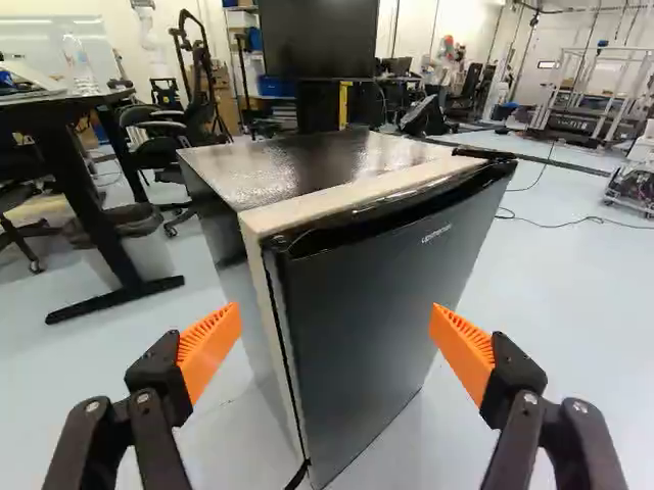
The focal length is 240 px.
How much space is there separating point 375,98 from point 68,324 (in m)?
4.733

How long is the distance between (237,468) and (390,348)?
1.947 ft

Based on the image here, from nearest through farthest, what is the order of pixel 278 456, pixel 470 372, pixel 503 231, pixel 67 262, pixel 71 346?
pixel 470 372 → pixel 278 456 → pixel 71 346 → pixel 67 262 → pixel 503 231

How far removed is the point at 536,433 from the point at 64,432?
0.594ft

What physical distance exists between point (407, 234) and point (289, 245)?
0.155 metres

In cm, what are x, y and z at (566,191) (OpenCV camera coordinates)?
(261.9, -75.0, 273.4)

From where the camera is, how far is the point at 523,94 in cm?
736.4

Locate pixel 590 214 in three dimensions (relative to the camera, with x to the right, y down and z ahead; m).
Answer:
(2.363, -0.394, 2.225)

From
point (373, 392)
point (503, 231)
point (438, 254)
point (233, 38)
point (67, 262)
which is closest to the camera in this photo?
point (438, 254)

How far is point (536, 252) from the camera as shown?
1700mm

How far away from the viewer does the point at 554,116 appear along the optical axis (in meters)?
4.942

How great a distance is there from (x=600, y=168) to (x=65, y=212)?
20.232 ft

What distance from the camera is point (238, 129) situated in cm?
476.3

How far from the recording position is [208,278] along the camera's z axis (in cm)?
129.5

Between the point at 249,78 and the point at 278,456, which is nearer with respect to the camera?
the point at 278,456

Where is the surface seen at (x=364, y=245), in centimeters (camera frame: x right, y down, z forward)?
(2.8, -1.2, 25.6)

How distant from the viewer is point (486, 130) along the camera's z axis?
619.0 centimetres

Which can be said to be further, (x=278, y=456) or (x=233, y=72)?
(x=233, y=72)

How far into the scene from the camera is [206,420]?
753mm

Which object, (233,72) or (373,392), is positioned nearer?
(373,392)

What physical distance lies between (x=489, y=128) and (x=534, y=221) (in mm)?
5739

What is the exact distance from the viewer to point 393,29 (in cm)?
561.9

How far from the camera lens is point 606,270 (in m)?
1.546
